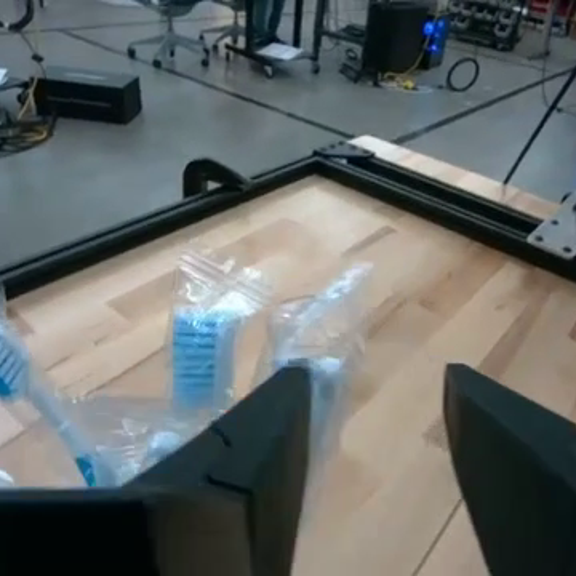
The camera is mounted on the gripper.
Q1. sideways offset the wrapped blue-and-white toothbrushes at (197, 340) vs gripper
a. right by 0.055 m
b. left by 0.055 m
A1. b

Q2. What's the camera's distance to the wrapped blue-and-white toothbrushes at (197, 340)?
a. 0.371 m
b. 0.174 m
A2. b

